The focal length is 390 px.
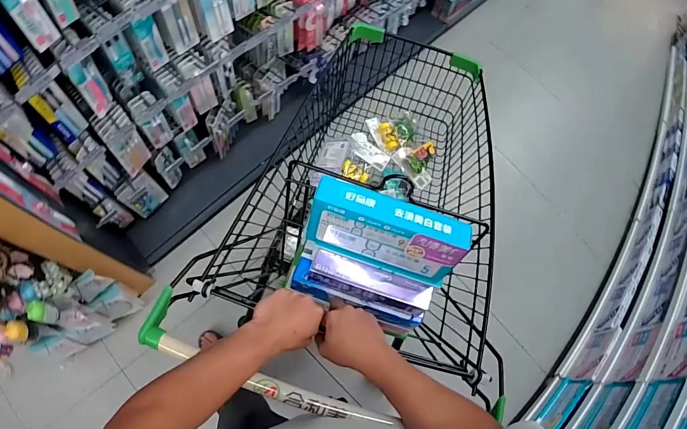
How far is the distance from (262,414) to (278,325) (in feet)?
1.138

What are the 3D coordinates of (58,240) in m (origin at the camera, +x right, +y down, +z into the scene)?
(-0.634, 0.070, 0.708)

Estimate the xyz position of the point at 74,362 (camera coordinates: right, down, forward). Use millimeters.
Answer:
(-991, 606, 1161)

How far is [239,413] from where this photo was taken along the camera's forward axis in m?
0.736

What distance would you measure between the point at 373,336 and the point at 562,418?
44.14 inches

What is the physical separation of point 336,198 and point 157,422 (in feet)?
1.118

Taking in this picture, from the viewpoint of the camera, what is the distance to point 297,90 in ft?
4.935

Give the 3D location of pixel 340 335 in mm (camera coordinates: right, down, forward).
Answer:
(1, 160, 506)

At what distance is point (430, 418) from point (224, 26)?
37.37 inches

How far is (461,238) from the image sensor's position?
1.679 ft

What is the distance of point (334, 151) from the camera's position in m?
1.073

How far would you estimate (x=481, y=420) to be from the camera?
1.325 feet

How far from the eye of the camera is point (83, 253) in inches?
32.02

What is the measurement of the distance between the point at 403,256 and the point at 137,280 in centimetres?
91.5

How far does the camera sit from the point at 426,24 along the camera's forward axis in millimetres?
1817

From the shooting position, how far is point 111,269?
95.5 cm

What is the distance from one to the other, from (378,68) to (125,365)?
5.309ft

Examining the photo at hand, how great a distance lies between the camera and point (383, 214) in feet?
1.665
